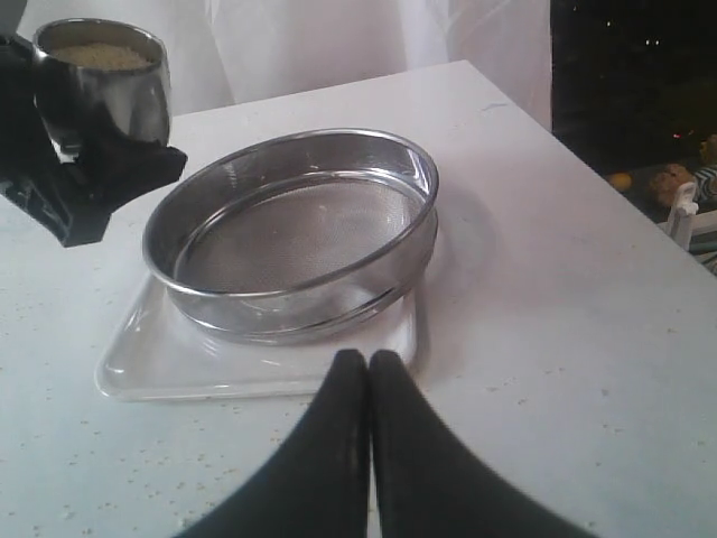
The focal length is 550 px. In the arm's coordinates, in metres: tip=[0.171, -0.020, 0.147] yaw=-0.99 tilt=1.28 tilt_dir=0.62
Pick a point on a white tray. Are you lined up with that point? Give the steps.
White tray: pixel (145, 364)
Going straight down, the gripper lands: below the image
Offset right in the image ≈ -0.154 m
Offset up in the image ≈ 0.162 m
Image right, in the arm's axes = (cos(yaw), sin(yaw)) = (cos(-0.99), sin(-0.99)) = (0.549, -0.836)
Image up, in the arm's axes = (-sin(yaw), cos(yaw)) = (0.836, 0.549)
Move = offset right · image right + offset up · image up = -0.154 · (0.549, -0.836) + 0.162 · (0.836, 0.549) = (0.051, 0.218) m
Goal = tip + move = (0.171, -0.020) + (0.051, 0.218) = (0.222, 0.198) m
Length of the move = √(0.051² + 0.218²) = 0.224 m
Lined up (within 0.02 m)? 0.224 ≥ 0.02, so no
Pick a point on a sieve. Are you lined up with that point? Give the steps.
Sieve: pixel (291, 235)
Going straight down, the gripper lands: below the image
Offset right in the image ≈ -0.069 m
Offset up in the image ≈ 0.282 m
Image right, in the arm's axes = (cos(yaw), sin(yaw)) = (cos(-0.99), sin(-0.99)) = (0.549, -0.836)
Image up, in the arm's axes = (-sin(yaw), cos(yaw)) = (0.836, 0.549)
Move = offset right · image right + offset up · image up = -0.069 · (0.549, -0.836) + 0.282 · (0.836, 0.549) = (0.198, 0.213) m
Goal = tip + move = (0.171, -0.020) + (0.198, 0.213) = (0.369, 0.193) m
Length of the move = √(0.198² + 0.213²) = 0.291 m
Lined up (within 0.02 m)? 0.291 ≥ 0.02, so no
